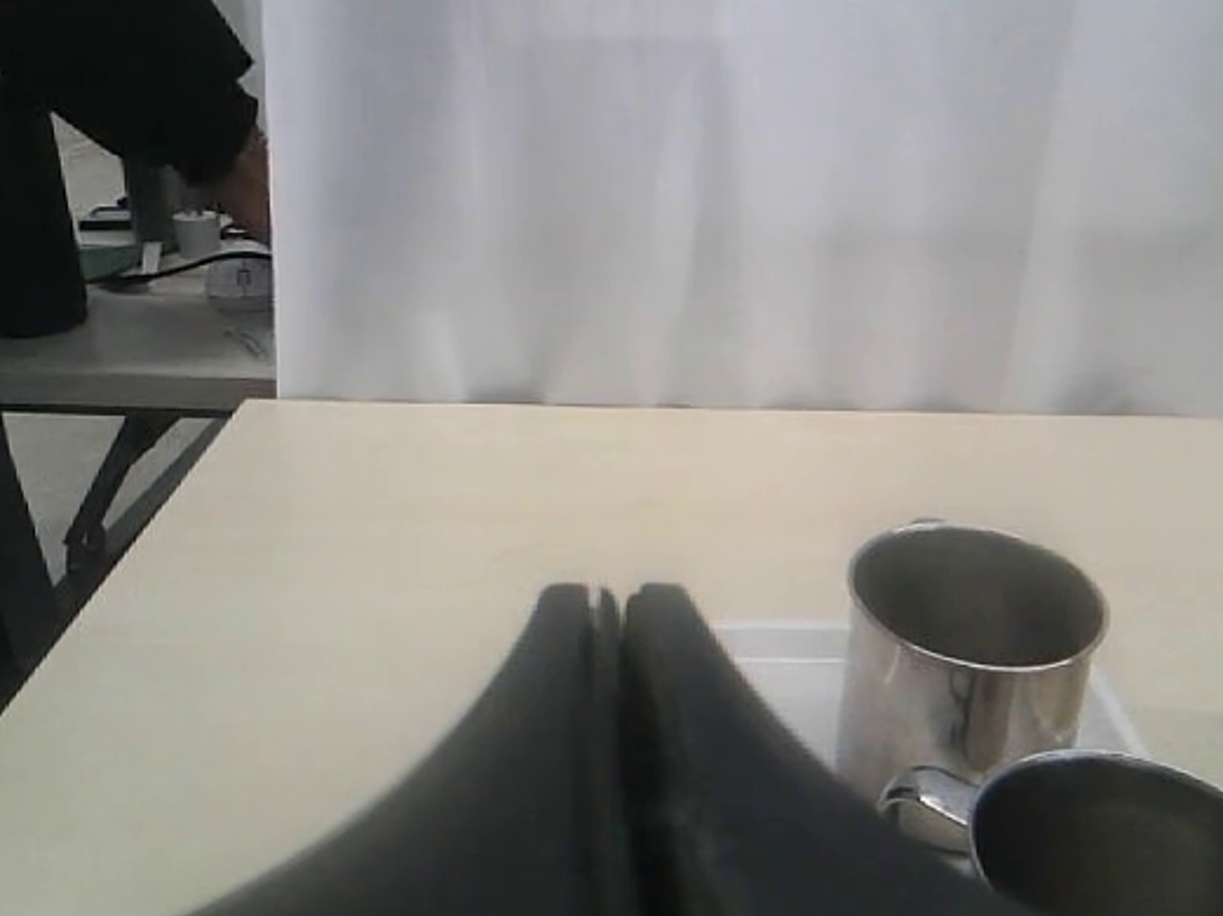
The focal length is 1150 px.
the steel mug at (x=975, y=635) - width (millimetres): 75
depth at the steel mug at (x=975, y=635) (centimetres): 42.2
